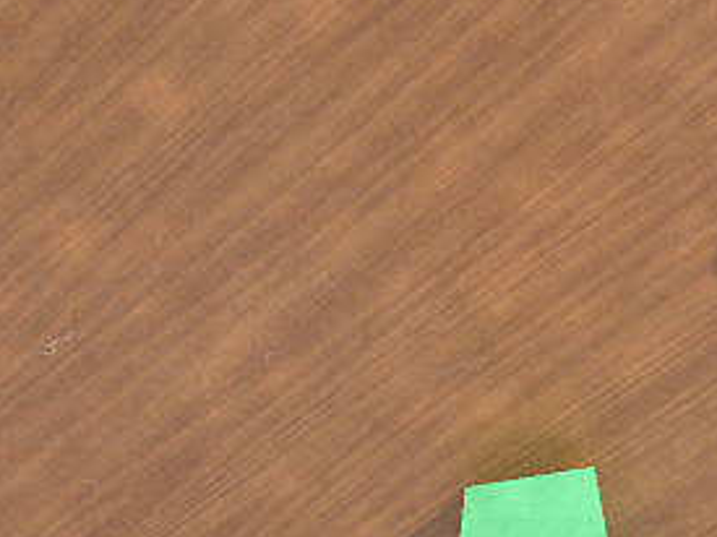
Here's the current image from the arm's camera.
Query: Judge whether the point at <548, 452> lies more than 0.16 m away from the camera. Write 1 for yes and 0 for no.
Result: 1
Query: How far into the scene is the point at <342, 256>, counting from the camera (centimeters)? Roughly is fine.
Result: 21
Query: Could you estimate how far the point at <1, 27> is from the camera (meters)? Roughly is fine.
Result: 0.21
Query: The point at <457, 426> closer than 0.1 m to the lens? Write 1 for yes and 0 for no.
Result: 0
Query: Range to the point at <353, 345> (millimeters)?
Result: 214
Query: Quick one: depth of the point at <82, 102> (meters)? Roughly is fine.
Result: 0.21
